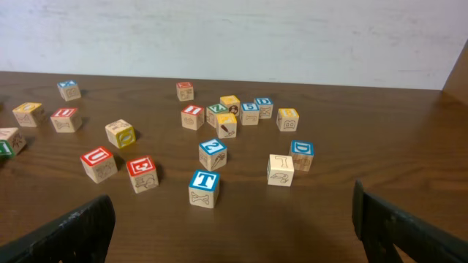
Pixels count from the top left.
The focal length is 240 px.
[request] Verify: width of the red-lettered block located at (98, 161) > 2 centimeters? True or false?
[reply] True.
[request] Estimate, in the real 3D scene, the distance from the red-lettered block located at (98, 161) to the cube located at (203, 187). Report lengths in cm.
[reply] 14.1
